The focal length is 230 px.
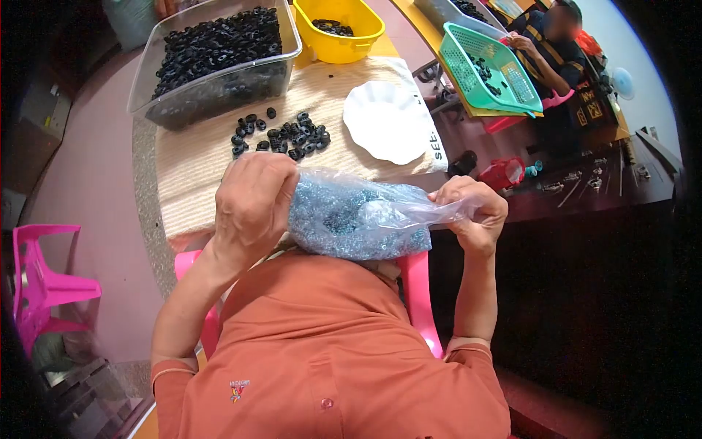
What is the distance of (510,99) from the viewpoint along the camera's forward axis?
21.71 inches

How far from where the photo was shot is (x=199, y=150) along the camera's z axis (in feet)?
1.121

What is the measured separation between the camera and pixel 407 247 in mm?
368

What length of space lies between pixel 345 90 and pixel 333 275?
14.52 inches

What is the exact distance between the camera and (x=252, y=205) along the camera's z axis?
0.190m

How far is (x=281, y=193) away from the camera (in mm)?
222

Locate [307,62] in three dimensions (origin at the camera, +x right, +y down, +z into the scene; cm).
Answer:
(-8.4, -34.8, 39.3)

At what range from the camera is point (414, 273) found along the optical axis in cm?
43.2

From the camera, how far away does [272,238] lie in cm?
22.8

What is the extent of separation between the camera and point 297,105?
0.384 meters

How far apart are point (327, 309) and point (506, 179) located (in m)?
1.076

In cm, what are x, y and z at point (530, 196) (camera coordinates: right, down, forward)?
(112.5, -16.5, 102.3)

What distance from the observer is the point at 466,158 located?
1.024m

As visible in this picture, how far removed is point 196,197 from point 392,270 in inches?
15.98

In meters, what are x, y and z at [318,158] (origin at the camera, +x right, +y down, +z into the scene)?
(-0.049, -0.117, 0.390)
